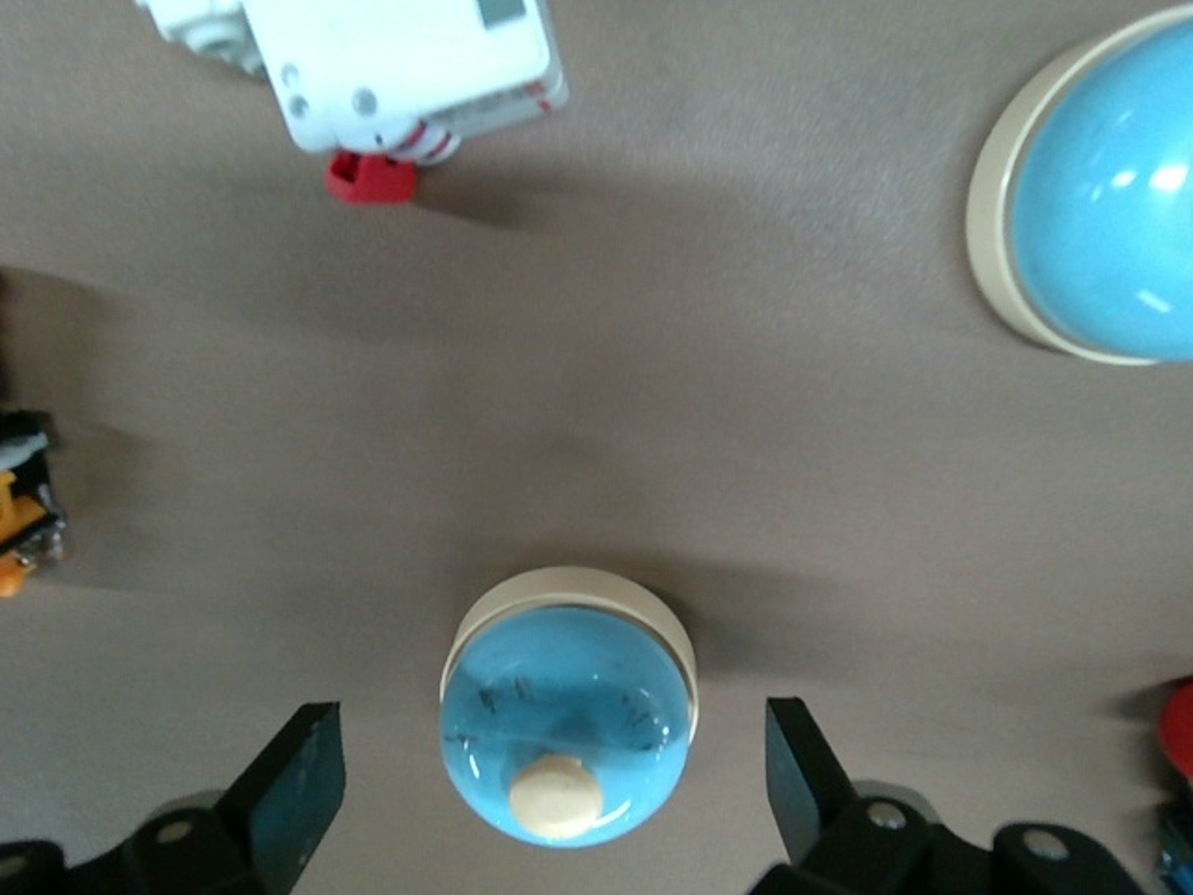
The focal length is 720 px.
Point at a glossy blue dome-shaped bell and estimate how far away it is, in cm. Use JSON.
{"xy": [569, 675], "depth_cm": 15.2}
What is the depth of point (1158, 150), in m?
0.115
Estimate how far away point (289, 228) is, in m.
0.154
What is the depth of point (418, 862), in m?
0.208
